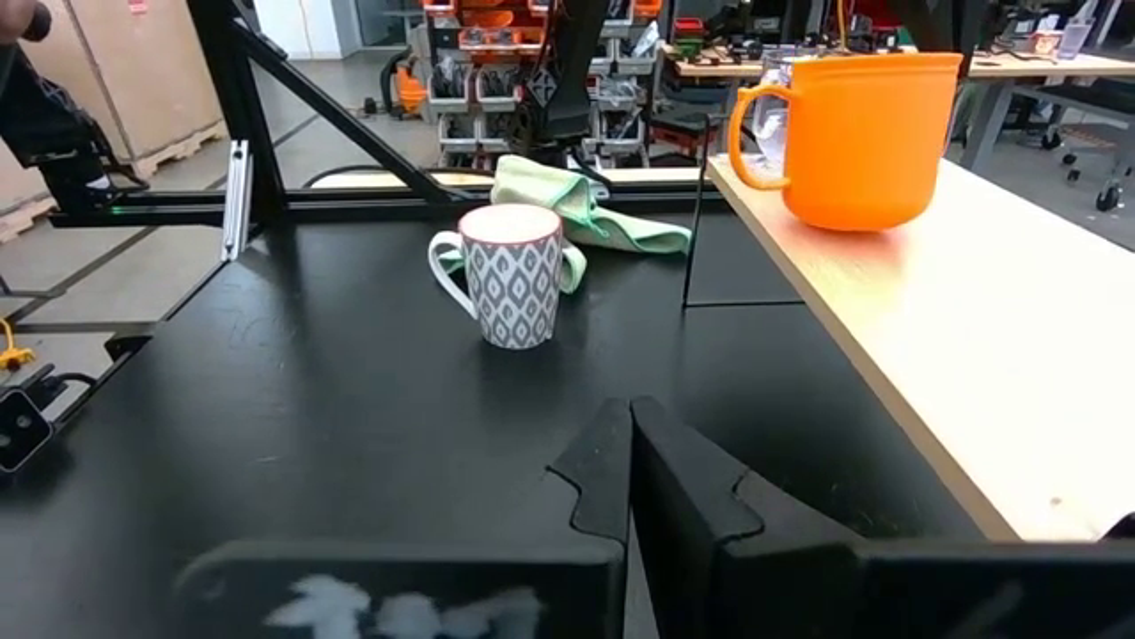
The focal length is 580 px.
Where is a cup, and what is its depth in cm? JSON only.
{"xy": [509, 238], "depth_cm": 44.3}
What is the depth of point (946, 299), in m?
0.28
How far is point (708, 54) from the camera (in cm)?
256.8
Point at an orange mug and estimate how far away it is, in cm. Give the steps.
Position in the image: (869, 100)
Edge pixels: (845, 57), (845, 229)
Apparent size = 229 - 57 = 172 px
True size: about 9.3 cm
Distance from the camera = focal length * true size / apparent size = 580 * 9.3 / 172 = 31.4 cm
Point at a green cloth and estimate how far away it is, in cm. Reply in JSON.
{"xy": [538, 185], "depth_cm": 62.1}
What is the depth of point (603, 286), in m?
0.60
